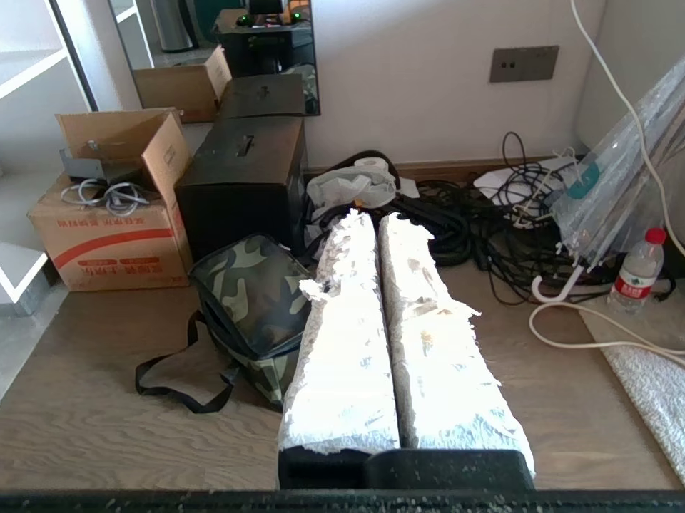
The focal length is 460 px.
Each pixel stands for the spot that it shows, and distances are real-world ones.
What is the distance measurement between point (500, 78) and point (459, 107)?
130mm

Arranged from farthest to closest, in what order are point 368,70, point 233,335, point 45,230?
1. point 368,70
2. point 45,230
3. point 233,335

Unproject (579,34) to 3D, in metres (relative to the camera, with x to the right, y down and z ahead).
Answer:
(0.619, -0.582, 1.212)

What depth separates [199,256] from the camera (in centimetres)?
114.4

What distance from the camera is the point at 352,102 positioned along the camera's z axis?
4.294 ft

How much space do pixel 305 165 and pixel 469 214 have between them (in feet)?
1.550

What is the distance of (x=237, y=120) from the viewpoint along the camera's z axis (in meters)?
1.283

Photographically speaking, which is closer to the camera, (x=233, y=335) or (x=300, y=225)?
(x=233, y=335)

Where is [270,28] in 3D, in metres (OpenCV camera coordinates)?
(-0.328, -1.030, 2.078)

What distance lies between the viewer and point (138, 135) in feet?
3.729

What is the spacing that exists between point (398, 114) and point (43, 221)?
3.099 feet

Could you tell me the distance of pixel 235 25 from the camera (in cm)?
212.2

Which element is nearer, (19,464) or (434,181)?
(19,464)

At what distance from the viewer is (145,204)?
982 mm

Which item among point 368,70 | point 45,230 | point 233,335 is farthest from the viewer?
point 368,70

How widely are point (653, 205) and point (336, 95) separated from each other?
81.6 cm

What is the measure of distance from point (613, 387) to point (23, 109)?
159.4 cm

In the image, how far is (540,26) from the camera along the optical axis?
3.935ft

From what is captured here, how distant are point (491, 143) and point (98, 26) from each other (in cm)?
113.0

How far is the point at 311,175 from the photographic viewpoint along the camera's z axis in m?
1.376

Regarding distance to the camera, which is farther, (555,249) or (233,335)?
(555,249)

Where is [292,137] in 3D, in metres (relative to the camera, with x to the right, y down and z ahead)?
(-0.130, -0.306, 1.189)

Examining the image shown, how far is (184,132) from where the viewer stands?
1.377 m
